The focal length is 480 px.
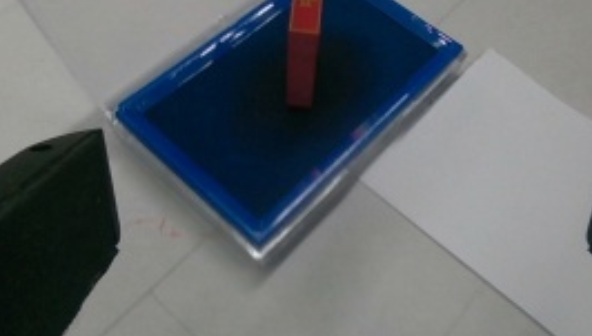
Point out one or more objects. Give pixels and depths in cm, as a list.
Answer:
- small red block (306, 34): 16.7 cm

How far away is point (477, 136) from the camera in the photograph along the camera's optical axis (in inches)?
8.46

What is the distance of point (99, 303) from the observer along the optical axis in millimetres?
175

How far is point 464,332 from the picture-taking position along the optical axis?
0.566 ft

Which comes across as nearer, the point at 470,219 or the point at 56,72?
the point at 470,219

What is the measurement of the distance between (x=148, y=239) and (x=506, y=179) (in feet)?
0.49

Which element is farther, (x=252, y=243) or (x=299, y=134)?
(x=299, y=134)

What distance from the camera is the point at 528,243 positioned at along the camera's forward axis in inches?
7.50

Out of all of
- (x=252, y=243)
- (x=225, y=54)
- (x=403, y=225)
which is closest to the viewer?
(x=252, y=243)

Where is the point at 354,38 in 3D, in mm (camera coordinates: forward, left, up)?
(223, -27, 59)

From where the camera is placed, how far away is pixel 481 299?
7.04 inches

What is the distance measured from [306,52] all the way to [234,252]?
0.08 m

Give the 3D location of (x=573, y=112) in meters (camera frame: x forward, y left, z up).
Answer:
(0.224, -0.132, 0.027)

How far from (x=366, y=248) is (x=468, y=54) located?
0.385 feet

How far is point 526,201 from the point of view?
200mm

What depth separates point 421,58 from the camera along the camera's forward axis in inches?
8.57

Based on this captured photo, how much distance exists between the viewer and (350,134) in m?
0.20

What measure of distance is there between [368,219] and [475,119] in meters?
0.07
